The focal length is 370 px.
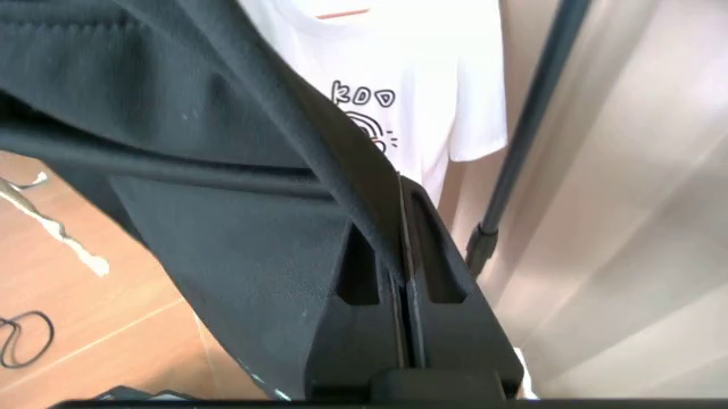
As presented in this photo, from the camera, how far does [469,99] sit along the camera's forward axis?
1.815 feet

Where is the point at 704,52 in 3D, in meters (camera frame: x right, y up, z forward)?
(0.388, 0.170, 0.404)

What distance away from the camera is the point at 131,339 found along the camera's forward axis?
1107mm

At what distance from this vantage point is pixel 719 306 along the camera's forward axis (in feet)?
1.709

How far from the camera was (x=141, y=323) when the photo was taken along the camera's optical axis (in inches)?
44.76

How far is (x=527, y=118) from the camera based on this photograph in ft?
1.024

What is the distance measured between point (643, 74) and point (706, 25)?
74 mm

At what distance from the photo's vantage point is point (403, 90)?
576 millimetres

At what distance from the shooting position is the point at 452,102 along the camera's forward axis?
568 millimetres

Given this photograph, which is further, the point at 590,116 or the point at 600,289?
the point at 600,289

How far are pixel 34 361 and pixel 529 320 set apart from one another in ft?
4.534

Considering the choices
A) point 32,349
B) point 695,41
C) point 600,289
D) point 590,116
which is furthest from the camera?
point 32,349

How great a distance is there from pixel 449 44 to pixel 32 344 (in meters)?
1.378

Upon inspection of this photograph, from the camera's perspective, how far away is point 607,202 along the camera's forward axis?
613 millimetres

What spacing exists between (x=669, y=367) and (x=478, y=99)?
59.5 centimetres

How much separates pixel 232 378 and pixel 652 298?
102.3 centimetres

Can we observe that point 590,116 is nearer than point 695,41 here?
No

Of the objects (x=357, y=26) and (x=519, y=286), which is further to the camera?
(x=519, y=286)

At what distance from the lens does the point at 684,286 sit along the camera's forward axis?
554 mm

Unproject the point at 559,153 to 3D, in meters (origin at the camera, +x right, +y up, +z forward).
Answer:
(0.348, 0.088, 0.633)

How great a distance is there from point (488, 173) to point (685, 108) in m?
0.363

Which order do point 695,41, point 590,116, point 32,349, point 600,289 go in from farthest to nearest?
1. point 32,349
2. point 600,289
3. point 590,116
4. point 695,41

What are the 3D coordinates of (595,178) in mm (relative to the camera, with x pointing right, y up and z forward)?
(382, 42, 587)
